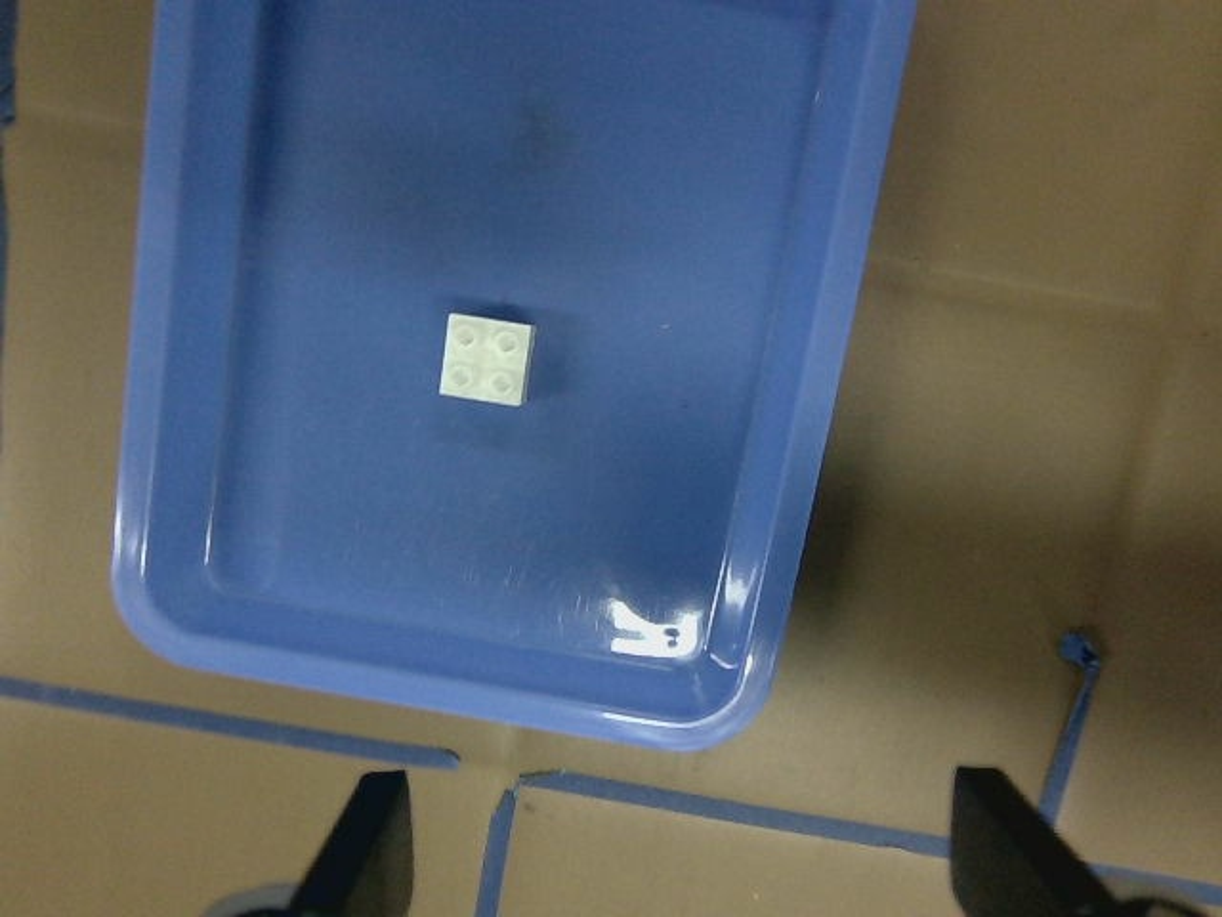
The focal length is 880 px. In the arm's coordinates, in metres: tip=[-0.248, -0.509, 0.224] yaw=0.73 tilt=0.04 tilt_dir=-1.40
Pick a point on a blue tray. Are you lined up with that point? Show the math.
Blue tray: at (638, 180)
Where the gripper would land: (656, 516)
Error right in the picture ≈ -0.007 m
Error up in the picture ≈ 0.143 m
Picture right, in the arm's axes = (cos(yaw), sin(yaw)) = (cos(0.73), sin(0.73)) = (0.745, 0.667)
Picture up, in the arm's axes = (-sin(yaw), cos(yaw)) = (-0.667, 0.745)
Move = error right × picture right + error up × picture up = -0.007 × (0.745, 0.667) + 0.143 × (-0.667, 0.745) = (-0.101, 0.102) m
New position = tip + move = (-0.248, -0.509) + (-0.101, 0.102) = (-0.349, -0.407) m
Length of the move = √((-0.101)² + 0.102²) = 0.144 m
Lined up (within 0.02 m)? 0.144 ≥ 0.02, so no
